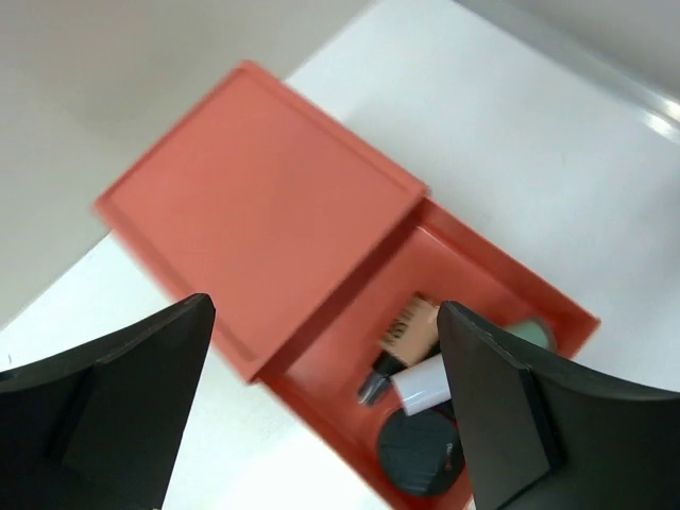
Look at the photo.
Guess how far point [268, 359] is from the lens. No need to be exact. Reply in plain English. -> The distance from the camera to point [268, 359] is 0.29 m.
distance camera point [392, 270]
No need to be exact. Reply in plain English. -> Point [392, 270] lies at roughly 0.36 m from the camera.
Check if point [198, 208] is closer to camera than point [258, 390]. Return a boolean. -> True
